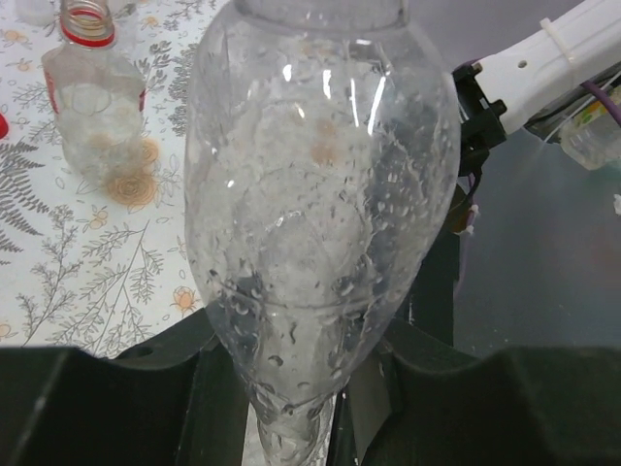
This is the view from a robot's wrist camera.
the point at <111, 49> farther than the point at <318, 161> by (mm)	172
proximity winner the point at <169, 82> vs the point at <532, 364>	point at <532, 364>
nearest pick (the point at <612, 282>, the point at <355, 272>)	point at <355, 272>
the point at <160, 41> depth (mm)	438
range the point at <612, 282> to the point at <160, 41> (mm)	692
